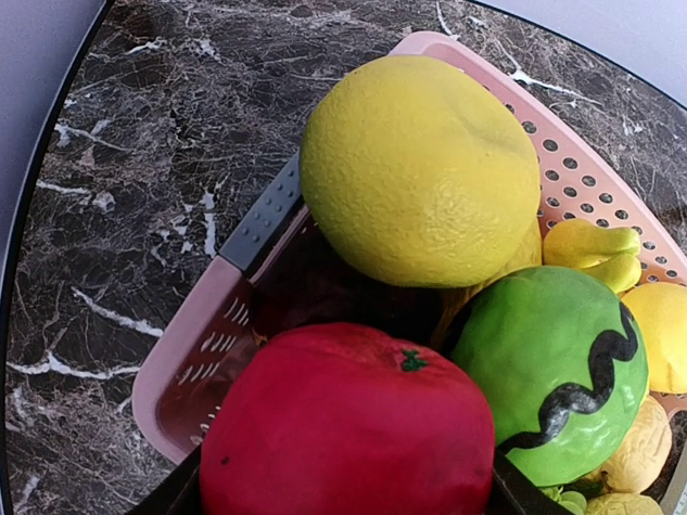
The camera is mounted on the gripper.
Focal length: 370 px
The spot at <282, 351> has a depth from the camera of 3.1 in.
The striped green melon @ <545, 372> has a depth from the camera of 3.5 in.
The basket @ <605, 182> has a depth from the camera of 6.3 in.
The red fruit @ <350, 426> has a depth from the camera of 2.5 in.
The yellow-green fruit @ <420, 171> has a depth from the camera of 3.2 in.
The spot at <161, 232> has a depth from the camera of 7.6 in.
